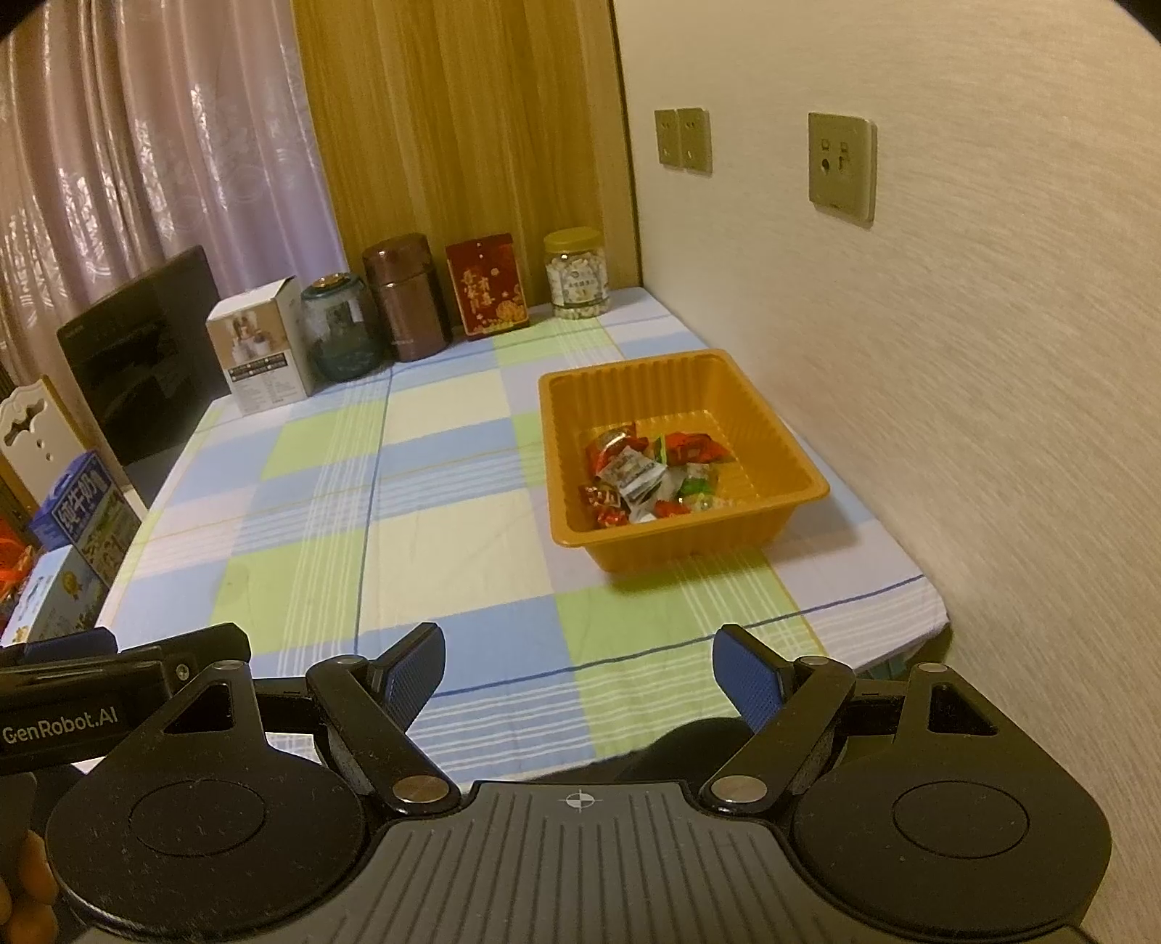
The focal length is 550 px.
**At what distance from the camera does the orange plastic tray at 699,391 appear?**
The camera is 59.7 centimetres from the orange plastic tray at 699,391.

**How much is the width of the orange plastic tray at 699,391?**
Close to 21.5 centimetres.

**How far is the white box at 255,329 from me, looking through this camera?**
I'd estimate 70.5 centimetres.

